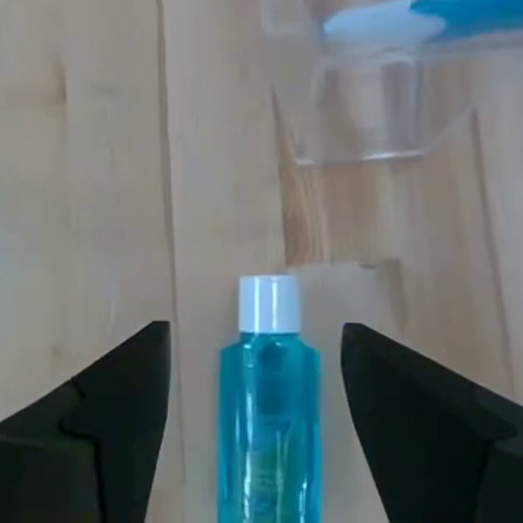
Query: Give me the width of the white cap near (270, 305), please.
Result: Roughly 2.1 centimeters
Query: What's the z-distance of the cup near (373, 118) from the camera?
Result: Roughly 18.6 centimeters
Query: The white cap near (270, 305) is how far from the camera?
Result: Roughly 16.3 centimeters
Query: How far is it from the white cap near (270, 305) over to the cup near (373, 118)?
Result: Roughly 8.6 centimeters
